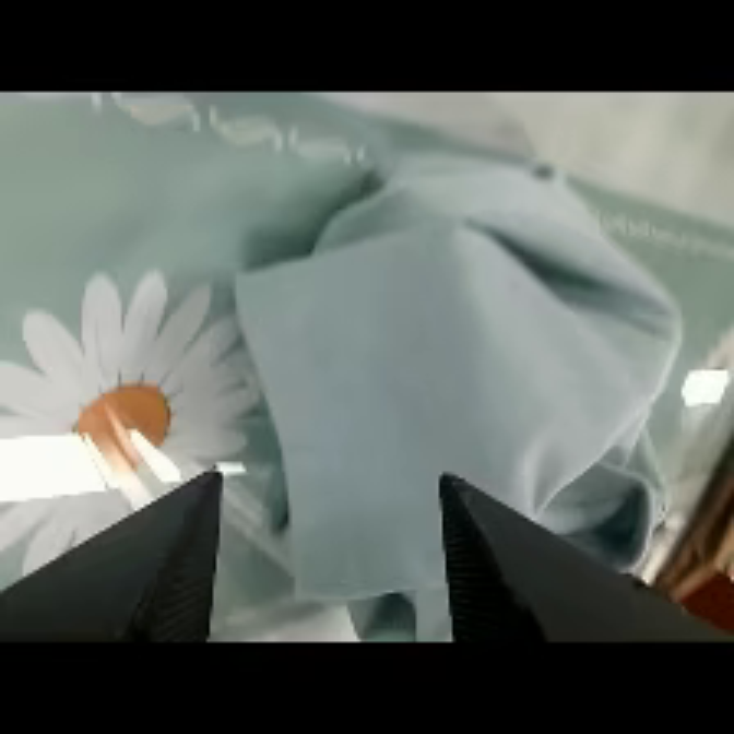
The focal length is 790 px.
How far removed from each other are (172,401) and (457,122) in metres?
0.16

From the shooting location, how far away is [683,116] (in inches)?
17.85

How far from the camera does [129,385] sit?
0.27 meters

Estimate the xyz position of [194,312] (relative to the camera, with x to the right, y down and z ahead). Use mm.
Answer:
(-52, -23, 276)

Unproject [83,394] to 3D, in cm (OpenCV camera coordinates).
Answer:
(-8.5, 0.5, 25.8)

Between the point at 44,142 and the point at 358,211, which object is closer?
the point at 44,142

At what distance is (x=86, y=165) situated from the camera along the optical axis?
0.747ft

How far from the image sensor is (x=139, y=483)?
0.29 metres

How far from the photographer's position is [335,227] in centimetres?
30.3

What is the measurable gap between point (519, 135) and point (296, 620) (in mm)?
261

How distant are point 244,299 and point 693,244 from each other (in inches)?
15.15

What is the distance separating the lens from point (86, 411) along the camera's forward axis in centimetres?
26.2

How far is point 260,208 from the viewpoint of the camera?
0.909 feet

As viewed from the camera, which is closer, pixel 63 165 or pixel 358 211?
pixel 63 165

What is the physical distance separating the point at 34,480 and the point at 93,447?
2.2cm

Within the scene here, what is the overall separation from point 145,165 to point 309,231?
0.07 meters

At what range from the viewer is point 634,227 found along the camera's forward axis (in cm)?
47.6

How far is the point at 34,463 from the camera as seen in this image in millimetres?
256

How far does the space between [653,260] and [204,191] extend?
358mm

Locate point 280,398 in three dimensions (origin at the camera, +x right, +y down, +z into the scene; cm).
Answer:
(-2.4, 0.7, 30.9)

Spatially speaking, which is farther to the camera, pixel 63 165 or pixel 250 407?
pixel 250 407
